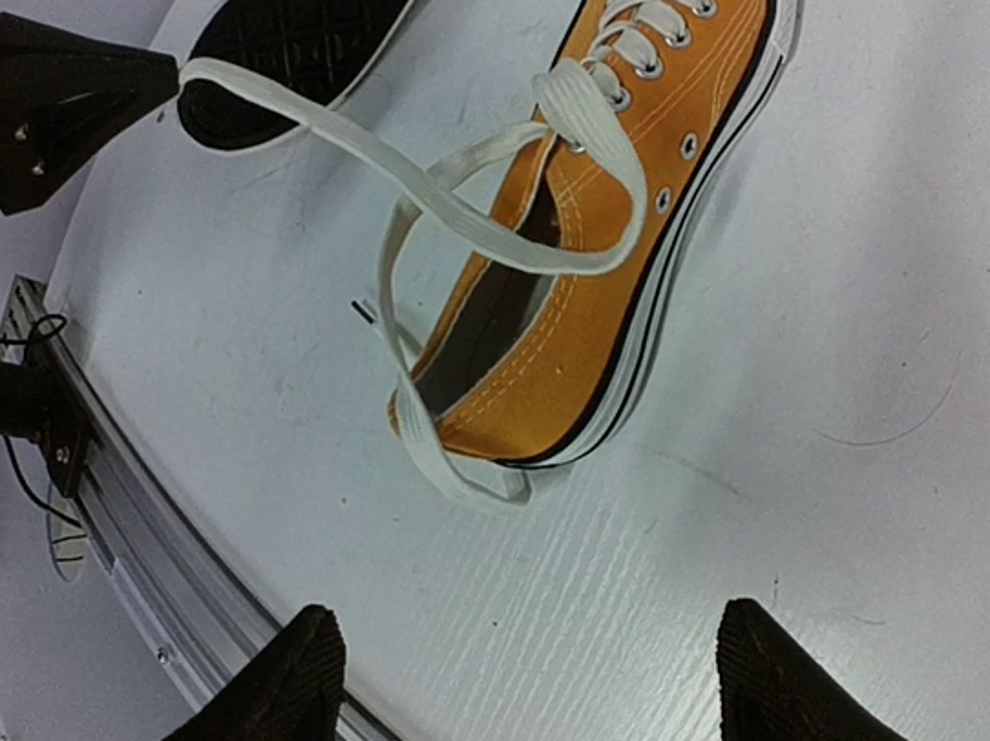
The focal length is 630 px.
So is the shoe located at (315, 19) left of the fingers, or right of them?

left

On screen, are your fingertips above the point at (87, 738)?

yes

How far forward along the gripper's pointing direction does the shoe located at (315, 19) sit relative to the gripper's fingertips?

0.274 meters

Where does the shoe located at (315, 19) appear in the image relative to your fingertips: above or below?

above

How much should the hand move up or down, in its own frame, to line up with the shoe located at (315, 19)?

up 0.097 meters

